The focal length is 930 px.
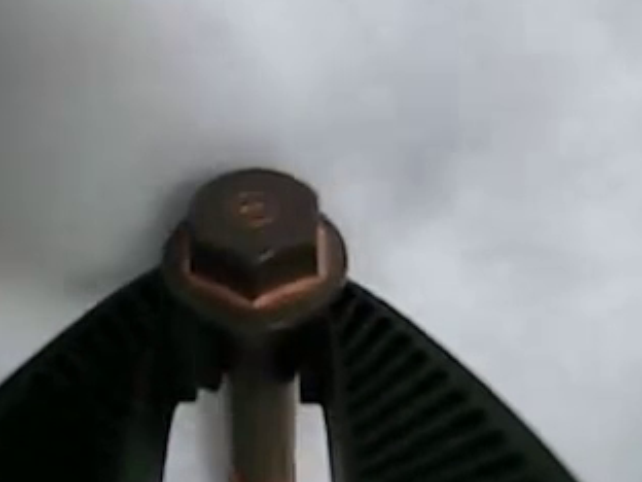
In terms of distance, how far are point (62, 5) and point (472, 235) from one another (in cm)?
5.9

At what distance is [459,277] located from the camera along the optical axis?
0.127m

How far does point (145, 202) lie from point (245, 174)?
14 millimetres

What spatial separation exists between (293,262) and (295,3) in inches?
1.17

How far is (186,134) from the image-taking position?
4.39 inches

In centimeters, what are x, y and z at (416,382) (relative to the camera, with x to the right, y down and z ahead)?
(1.1, 1.6, 10.6)

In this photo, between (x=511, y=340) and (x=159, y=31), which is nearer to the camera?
(x=159, y=31)

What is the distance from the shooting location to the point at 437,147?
0.373 ft

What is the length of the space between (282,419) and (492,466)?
38 mm

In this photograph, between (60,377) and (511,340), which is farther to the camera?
(511,340)

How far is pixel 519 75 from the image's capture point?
4.23 inches

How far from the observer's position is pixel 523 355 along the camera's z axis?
136 mm

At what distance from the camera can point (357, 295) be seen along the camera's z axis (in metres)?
0.118

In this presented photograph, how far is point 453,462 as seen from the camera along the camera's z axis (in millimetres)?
96

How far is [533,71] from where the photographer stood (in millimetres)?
107

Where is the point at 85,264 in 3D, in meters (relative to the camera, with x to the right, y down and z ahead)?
(-0.031, 0.003, 0.124)

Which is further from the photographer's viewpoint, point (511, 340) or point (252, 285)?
point (511, 340)
